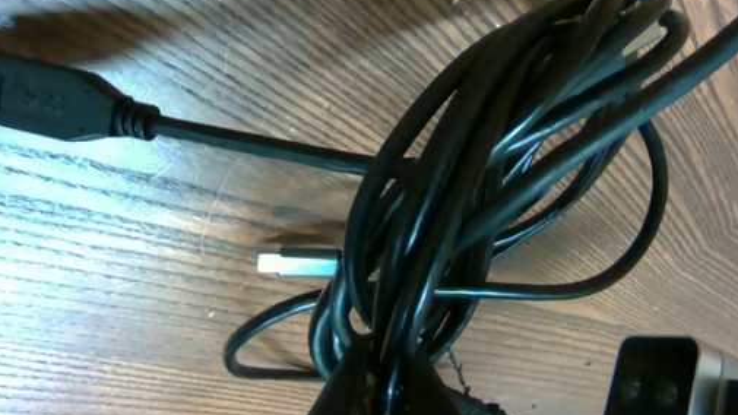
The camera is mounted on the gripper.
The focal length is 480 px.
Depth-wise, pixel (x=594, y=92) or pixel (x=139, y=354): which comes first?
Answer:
pixel (x=594, y=92)
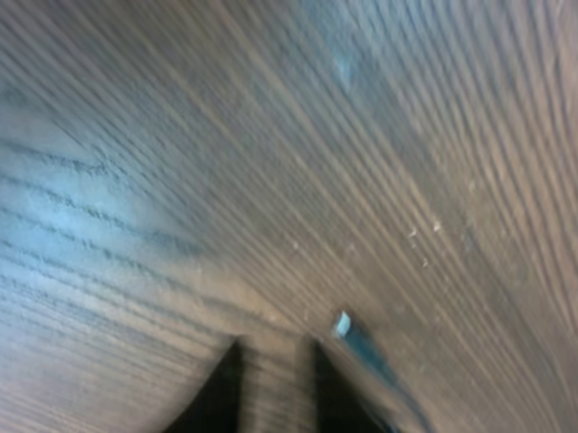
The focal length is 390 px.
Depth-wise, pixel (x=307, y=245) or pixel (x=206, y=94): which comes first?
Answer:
pixel (x=206, y=94)
